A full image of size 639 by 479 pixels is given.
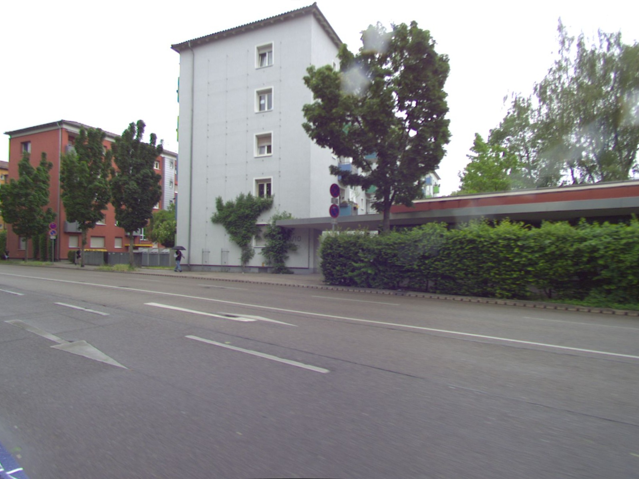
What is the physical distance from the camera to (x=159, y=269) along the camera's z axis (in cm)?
2943

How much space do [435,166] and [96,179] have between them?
93.0 feet

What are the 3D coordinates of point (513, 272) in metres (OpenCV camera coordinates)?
(5.94, 0.99, 12.59)

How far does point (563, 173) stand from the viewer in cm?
3076

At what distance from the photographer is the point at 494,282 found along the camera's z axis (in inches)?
500

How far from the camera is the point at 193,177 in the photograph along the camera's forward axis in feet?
87.8

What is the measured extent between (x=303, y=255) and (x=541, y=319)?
51.7 ft

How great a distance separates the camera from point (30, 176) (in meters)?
39.1

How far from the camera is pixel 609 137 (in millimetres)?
26788

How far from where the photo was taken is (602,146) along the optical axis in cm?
2741

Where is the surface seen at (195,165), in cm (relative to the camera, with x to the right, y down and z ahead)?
(-846, -492, 2677)

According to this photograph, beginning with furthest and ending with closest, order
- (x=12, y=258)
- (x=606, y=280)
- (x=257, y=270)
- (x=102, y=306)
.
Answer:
(x=12, y=258) > (x=257, y=270) > (x=606, y=280) > (x=102, y=306)

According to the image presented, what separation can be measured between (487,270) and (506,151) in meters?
22.4

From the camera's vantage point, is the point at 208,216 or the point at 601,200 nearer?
the point at 601,200

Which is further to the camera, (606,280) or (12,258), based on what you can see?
(12,258)

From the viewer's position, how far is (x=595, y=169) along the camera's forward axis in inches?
1112

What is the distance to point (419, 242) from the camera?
14031 millimetres

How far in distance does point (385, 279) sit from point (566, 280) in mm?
5535

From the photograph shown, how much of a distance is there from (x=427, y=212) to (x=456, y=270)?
424 cm

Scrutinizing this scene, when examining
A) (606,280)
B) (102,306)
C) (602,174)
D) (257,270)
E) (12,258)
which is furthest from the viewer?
(12,258)

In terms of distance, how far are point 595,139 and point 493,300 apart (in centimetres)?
2340

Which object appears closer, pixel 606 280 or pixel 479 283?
pixel 606 280

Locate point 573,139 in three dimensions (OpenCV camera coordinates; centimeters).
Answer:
(1884, -722, 3069)
